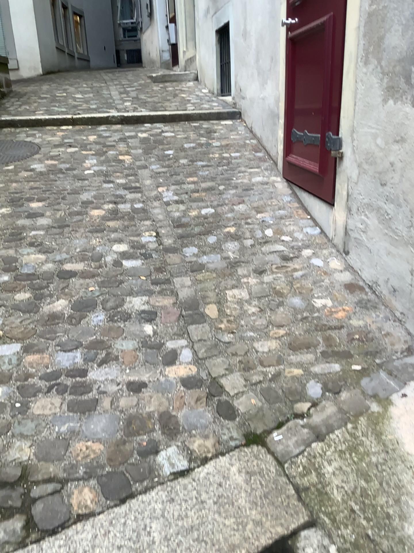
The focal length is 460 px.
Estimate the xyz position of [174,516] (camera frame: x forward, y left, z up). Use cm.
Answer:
(121, 8, -64)

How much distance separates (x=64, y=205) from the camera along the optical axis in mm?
2887

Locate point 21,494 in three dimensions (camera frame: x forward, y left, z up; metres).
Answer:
(1.24, 0.50, -0.61)

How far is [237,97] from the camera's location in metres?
4.74

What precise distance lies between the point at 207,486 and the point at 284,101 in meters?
2.56

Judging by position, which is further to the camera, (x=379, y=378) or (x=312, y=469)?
(x=379, y=378)

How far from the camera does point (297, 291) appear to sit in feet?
6.77

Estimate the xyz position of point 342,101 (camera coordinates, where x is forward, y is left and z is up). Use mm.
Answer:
(2143, -639, 788)

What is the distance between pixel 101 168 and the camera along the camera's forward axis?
3453mm

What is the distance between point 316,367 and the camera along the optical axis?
168cm

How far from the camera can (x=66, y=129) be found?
4309mm

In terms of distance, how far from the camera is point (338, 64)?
7.19ft

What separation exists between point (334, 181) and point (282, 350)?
102 centimetres

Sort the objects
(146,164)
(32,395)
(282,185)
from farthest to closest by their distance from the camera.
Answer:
(146,164), (282,185), (32,395)

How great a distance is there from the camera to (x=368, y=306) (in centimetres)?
193

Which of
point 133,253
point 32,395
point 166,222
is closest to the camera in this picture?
point 32,395

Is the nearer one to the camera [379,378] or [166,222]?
[379,378]

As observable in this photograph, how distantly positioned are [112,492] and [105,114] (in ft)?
13.7

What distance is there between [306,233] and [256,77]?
2009mm

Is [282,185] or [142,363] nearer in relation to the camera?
[142,363]

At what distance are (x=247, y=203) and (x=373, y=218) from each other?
3.41 feet

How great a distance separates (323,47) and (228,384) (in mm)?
1749

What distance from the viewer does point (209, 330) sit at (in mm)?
1896
